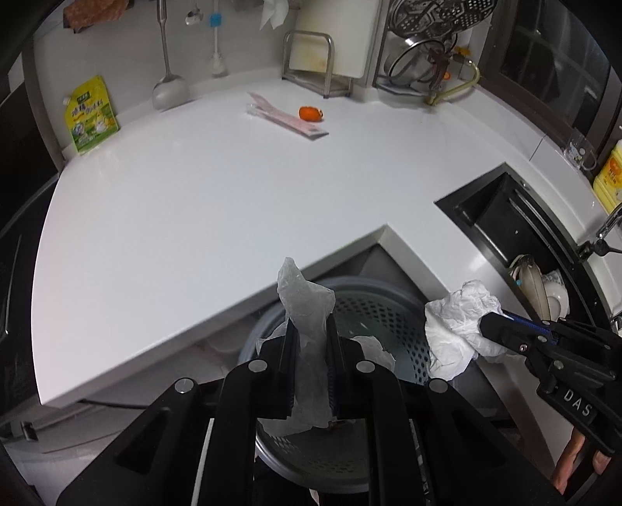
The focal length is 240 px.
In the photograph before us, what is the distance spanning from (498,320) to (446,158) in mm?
373

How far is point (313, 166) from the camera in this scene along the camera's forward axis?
30.4cm

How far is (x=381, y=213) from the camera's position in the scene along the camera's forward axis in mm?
266

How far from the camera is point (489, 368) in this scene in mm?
192

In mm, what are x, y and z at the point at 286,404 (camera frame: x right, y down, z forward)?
(-8, 46, 66)

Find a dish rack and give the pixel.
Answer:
(420,58)

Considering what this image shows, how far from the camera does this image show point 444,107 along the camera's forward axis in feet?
1.83

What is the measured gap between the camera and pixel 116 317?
0.17 metres

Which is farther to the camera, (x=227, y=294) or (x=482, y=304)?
(x=227, y=294)

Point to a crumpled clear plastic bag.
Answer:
[305,299]

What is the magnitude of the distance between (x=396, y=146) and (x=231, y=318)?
371 mm

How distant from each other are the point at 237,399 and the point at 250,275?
154 mm

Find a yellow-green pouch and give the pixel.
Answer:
(89, 115)

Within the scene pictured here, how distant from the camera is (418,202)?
28.6 centimetres

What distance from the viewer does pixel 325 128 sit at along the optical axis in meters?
0.37

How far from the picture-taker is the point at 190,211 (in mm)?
245

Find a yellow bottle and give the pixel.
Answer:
(610,175)

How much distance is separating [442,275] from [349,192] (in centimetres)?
14.8

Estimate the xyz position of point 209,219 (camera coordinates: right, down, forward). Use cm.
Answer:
(-11.0, -4.5, 24.0)

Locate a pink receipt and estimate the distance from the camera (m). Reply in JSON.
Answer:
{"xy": [288, 119], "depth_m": 0.358}

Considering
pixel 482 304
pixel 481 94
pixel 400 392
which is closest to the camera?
pixel 400 392

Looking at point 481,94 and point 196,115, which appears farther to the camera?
point 481,94

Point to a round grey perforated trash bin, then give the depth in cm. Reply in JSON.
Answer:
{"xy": [388, 315], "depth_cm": 32.0}
